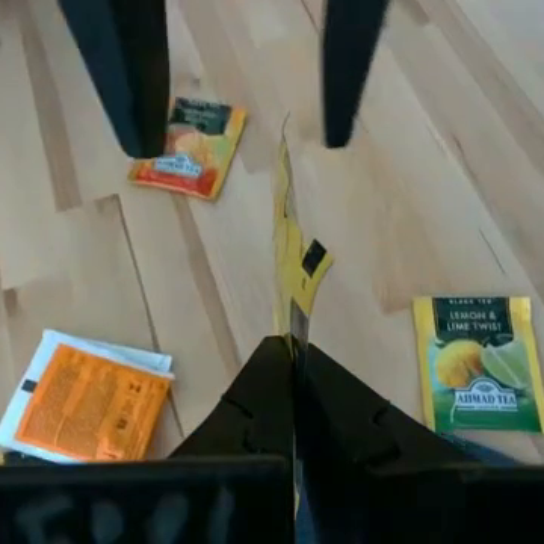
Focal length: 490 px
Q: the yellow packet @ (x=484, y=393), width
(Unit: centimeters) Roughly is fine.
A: 6
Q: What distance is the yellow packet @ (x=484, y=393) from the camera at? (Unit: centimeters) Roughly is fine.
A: 26
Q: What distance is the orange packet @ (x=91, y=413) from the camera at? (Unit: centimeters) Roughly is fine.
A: 27
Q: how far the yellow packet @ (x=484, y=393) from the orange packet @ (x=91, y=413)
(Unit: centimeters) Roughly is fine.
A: 21
